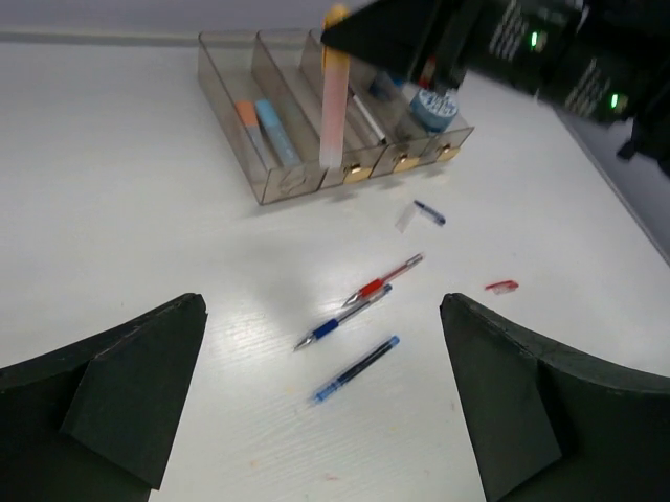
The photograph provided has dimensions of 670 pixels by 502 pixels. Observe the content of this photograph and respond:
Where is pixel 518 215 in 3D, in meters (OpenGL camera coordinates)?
(0.272, 0.062, -0.613)

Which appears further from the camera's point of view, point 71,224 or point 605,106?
point 71,224

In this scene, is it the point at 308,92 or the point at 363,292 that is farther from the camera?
the point at 308,92

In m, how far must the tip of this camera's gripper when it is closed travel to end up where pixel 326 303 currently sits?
0.30

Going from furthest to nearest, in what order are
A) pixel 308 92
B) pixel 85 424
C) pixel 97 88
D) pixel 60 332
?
1. pixel 308 92
2. pixel 97 88
3. pixel 60 332
4. pixel 85 424

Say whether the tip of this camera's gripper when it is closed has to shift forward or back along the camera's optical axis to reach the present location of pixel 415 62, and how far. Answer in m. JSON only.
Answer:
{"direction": "forward", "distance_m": 0.115}

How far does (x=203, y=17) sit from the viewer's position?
1.887 feet

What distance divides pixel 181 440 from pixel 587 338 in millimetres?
509

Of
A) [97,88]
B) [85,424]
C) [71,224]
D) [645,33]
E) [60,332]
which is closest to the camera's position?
[85,424]

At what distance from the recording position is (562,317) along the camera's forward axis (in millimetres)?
547

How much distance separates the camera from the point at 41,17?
1.636 feet

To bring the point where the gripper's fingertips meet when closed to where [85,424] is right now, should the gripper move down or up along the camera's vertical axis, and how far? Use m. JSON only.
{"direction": "down", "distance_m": 0.017}

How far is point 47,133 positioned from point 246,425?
0.37m

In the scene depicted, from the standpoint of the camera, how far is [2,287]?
0.35 metres

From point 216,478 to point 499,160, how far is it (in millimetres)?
596

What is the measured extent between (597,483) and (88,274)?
42.0cm

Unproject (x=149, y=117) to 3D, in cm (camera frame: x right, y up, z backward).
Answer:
(-22.6, 16.7, -48.7)

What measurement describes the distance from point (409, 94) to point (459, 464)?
509mm

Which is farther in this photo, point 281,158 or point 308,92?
point 308,92

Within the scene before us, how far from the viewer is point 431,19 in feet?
0.83

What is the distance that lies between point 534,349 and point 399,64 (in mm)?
234

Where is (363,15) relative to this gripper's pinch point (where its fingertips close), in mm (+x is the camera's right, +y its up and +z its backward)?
(23, 178, -122)

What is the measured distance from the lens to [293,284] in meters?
0.45

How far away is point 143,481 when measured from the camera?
0.347 feet

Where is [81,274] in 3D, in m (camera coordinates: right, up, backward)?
(-0.240, -0.016, -0.380)

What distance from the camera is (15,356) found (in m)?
0.33

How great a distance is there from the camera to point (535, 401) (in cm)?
8.2
